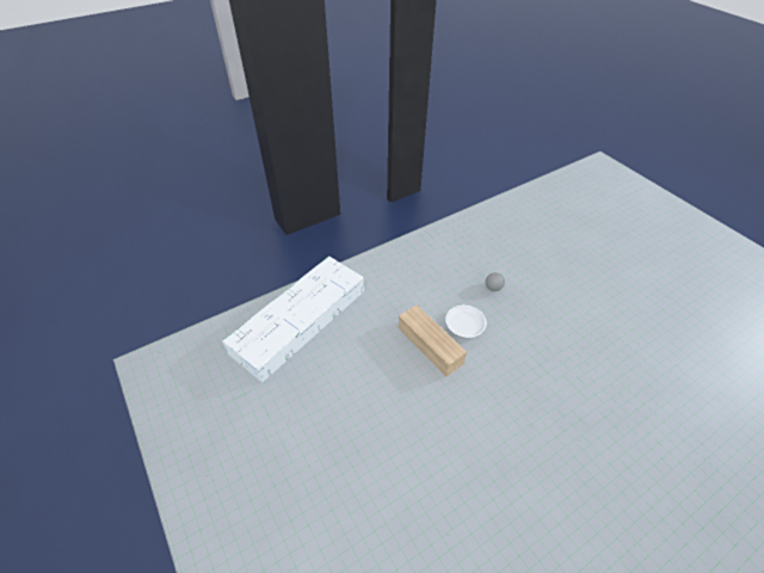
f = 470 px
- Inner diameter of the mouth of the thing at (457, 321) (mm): 55 millimetres
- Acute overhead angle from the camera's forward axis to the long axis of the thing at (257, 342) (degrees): 38 degrees
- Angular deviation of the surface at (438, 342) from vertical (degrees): 90 degrees
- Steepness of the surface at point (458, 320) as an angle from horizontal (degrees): 1 degree
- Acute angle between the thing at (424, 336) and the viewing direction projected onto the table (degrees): 38 degrees
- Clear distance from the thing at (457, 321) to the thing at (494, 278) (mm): 45 millimetres
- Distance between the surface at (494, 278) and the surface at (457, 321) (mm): 91 millimetres
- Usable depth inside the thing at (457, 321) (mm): 7 millimetres
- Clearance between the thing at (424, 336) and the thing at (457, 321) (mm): 21 millimetres
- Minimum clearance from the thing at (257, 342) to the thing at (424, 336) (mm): 86 millimetres
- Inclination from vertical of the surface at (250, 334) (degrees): 90 degrees
